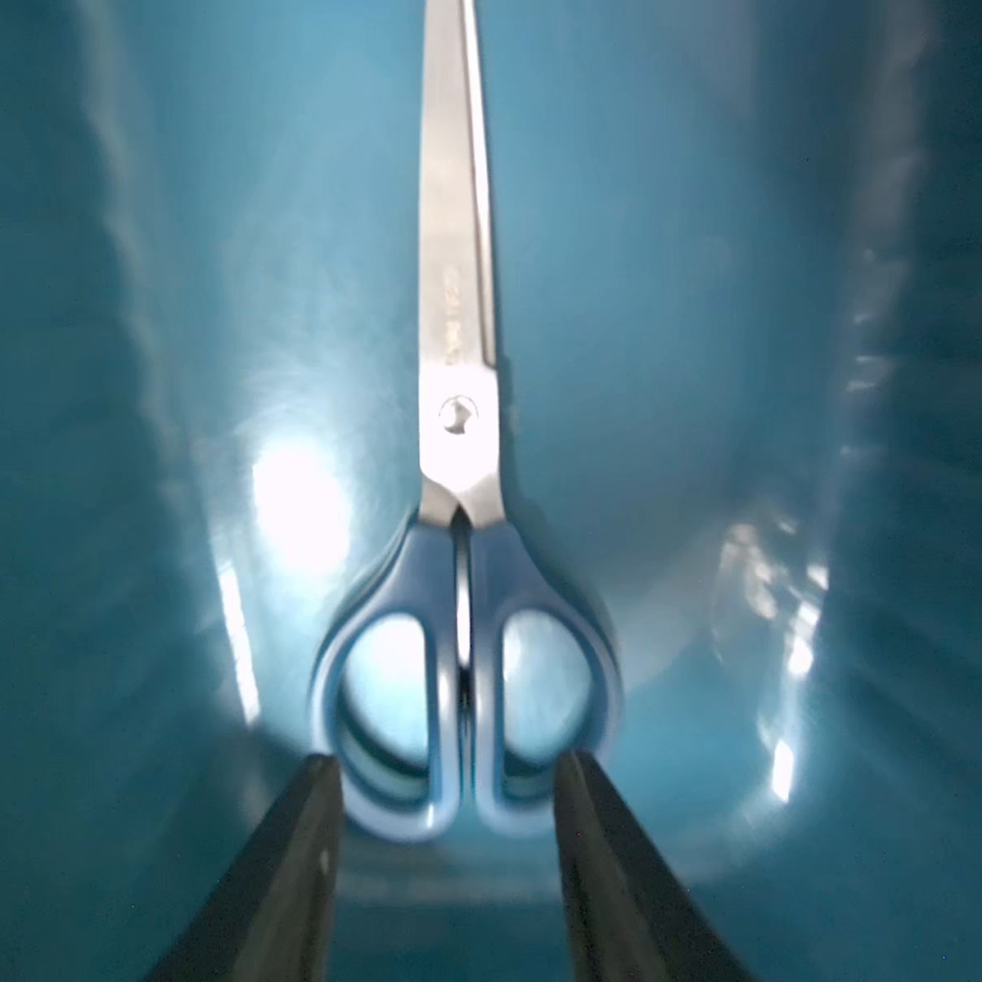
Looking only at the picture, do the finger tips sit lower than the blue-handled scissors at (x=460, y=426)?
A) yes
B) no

A) yes

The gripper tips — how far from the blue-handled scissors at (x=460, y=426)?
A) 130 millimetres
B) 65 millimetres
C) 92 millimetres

B) 65 millimetres

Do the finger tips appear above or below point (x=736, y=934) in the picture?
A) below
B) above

B) above

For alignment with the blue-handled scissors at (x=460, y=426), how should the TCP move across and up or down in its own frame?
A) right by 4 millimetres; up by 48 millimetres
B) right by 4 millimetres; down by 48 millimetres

A) right by 4 millimetres; up by 48 millimetres

